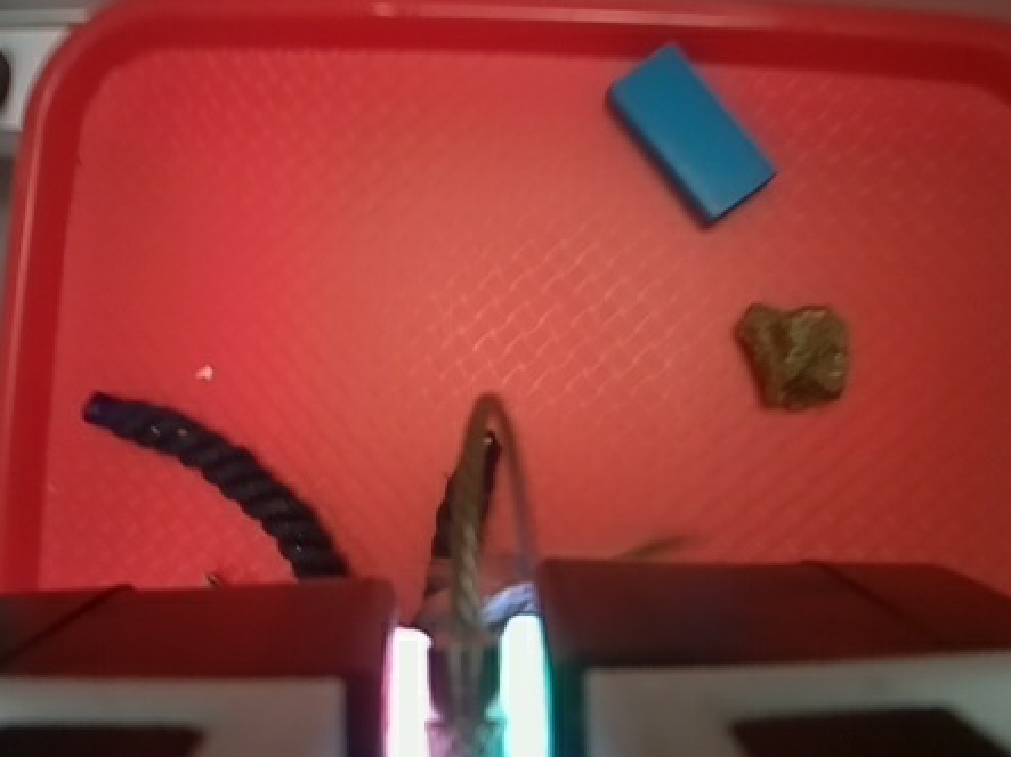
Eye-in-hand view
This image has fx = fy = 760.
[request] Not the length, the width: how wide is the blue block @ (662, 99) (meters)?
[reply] 0.030 m
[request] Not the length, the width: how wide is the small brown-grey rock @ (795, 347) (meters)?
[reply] 0.031 m
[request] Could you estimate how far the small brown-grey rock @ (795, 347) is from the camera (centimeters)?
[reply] 24.8 cm
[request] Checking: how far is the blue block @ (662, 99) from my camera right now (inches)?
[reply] 10.5 in
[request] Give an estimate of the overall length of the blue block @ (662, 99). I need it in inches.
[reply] 2.3 in
